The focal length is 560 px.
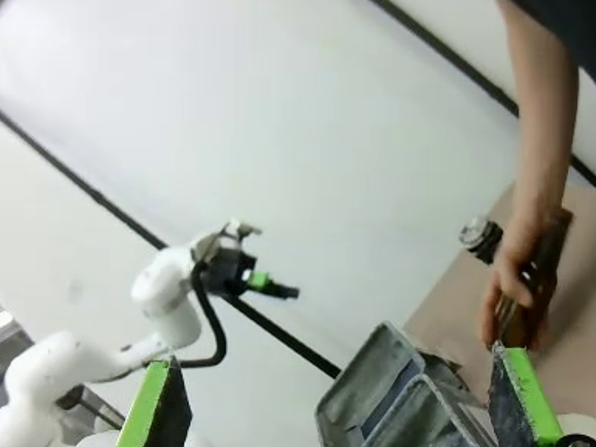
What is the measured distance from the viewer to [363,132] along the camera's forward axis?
1.495 meters

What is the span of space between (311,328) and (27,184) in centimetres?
92.5

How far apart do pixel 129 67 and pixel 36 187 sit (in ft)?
1.459

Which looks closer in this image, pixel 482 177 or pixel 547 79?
pixel 547 79

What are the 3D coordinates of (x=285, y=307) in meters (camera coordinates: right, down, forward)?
(-0.034, 0.227, 1.516)

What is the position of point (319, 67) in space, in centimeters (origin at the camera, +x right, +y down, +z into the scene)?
(5.7, -42.3, 148.0)

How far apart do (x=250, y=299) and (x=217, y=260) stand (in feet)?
1.610

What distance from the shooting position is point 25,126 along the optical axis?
1.451 m

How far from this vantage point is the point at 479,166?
59.54 inches

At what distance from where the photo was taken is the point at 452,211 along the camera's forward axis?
151.8cm

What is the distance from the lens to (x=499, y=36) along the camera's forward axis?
143.3cm

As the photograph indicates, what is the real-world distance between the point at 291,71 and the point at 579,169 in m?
0.897

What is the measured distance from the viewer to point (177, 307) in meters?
1.083

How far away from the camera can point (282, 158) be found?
149.0 cm

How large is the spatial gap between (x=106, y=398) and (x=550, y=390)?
5.855 feet

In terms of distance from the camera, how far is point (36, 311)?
179.5 centimetres

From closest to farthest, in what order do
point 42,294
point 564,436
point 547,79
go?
point 564,436
point 547,79
point 42,294

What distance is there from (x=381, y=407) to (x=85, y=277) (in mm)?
1051

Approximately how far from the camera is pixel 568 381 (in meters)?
0.566

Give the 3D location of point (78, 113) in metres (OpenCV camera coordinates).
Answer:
(-0.610, -0.300, 1.454)

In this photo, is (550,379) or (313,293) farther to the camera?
(313,293)

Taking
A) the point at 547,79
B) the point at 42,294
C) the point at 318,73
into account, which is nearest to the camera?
the point at 547,79
